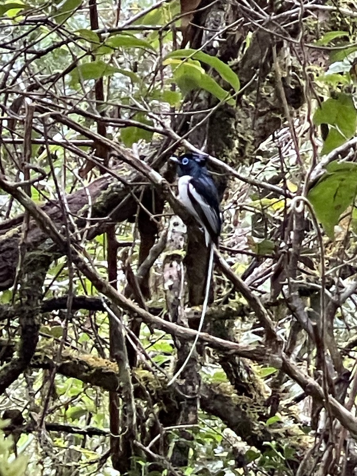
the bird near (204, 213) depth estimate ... 106 cm
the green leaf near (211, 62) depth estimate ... 91 cm
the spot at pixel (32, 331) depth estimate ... 98 cm
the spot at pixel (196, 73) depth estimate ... 93 cm
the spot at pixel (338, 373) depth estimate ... 94 cm
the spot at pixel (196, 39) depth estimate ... 110 cm
